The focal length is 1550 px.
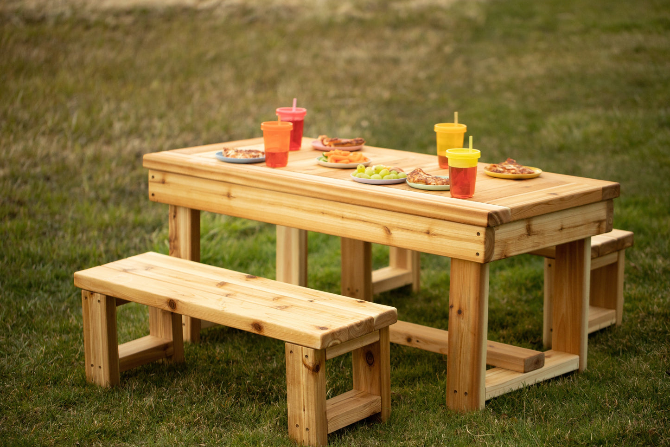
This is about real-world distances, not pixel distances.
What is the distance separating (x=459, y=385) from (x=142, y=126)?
990 cm

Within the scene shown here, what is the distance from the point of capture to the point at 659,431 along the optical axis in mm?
5930

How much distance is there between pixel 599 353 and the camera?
757 cm

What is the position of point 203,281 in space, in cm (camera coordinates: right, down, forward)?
(-56, 25, 657)

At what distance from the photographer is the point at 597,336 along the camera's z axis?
316 inches

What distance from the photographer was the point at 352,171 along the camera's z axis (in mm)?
7137

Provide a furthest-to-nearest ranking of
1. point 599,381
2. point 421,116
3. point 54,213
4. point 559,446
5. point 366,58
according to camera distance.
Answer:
point 366,58, point 421,116, point 54,213, point 599,381, point 559,446

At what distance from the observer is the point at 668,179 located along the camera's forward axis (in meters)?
13.6

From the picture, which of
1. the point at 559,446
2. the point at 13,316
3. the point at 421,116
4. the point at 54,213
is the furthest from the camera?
the point at 421,116

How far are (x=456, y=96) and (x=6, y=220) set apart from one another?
31.5 ft

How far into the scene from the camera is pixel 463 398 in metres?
6.22

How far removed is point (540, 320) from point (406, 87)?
39.5ft

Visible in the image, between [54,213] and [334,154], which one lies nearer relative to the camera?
[334,154]

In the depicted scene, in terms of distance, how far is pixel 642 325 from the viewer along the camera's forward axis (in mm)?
8219

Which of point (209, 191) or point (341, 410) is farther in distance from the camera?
point (209, 191)

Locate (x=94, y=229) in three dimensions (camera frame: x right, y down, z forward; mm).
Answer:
(-1747, 44, 11281)

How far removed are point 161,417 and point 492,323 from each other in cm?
276

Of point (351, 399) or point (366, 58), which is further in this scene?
point (366, 58)

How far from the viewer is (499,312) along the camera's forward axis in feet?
29.2

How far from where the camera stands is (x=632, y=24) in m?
24.2

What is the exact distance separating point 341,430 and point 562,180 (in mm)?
1525

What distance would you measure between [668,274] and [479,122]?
839cm

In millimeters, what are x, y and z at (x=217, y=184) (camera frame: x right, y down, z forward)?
(-565, -187, 7445)
